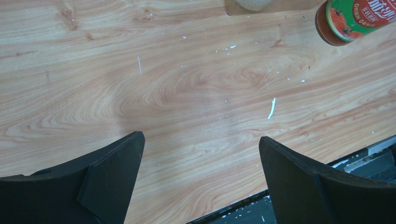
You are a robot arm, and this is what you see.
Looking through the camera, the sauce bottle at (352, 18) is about 8 inches away.
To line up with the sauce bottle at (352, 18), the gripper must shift right.
